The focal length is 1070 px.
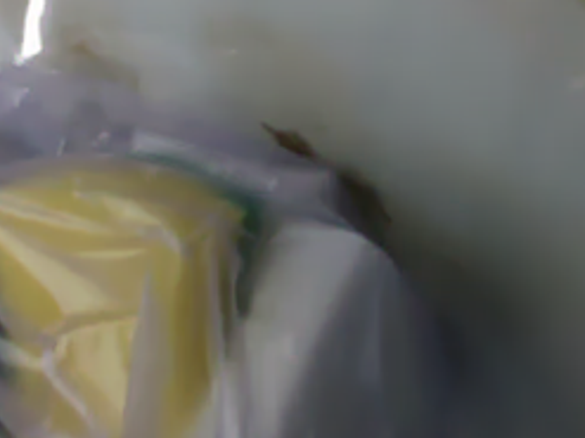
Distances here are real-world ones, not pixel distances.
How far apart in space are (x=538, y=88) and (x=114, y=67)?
0.13m

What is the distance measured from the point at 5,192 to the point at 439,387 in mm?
139

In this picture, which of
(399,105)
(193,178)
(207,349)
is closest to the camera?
(207,349)

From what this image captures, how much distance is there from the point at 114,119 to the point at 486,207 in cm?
10.9

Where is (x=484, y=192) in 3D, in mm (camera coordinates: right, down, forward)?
(51, -7, 286)

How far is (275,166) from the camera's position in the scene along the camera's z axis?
0.29 metres

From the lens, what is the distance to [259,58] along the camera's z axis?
0.30 metres

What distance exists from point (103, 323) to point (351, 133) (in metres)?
0.10

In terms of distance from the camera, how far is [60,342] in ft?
0.76

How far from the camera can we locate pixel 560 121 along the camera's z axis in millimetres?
270

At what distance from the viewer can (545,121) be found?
27.2 centimetres

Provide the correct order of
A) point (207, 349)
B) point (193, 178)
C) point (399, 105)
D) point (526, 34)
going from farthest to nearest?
1. point (399, 105)
2. point (526, 34)
3. point (193, 178)
4. point (207, 349)

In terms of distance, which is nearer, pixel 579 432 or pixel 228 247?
pixel 228 247

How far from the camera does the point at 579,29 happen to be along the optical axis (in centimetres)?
26.0

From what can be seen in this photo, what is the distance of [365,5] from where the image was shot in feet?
0.92

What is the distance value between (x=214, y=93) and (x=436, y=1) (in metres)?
0.07

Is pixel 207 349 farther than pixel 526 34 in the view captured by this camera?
No

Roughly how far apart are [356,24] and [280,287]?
0.09 m

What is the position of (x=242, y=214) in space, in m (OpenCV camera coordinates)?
(-0.011, -0.001, 0.235)

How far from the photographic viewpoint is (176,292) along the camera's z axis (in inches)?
8.55

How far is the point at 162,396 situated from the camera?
0.21 metres

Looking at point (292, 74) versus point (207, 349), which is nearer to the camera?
point (207, 349)

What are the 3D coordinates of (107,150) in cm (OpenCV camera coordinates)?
(-4.6, -1.7, 26.7)
